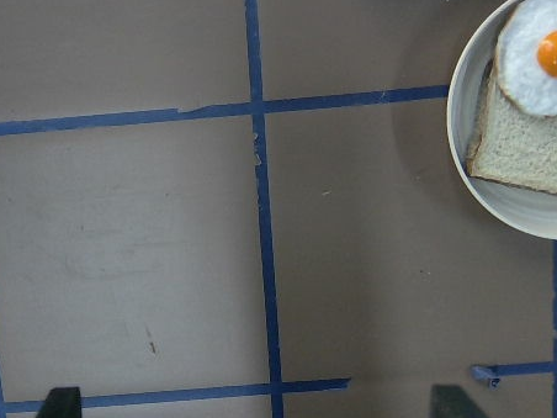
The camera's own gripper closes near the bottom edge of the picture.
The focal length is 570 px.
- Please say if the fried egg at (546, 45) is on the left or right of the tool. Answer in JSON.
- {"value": "right"}
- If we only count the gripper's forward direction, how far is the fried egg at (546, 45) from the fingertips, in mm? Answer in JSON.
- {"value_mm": 279}
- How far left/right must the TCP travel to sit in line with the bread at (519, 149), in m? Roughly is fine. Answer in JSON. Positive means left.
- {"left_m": -0.23}
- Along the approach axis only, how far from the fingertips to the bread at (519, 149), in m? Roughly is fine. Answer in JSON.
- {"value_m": 0.29}
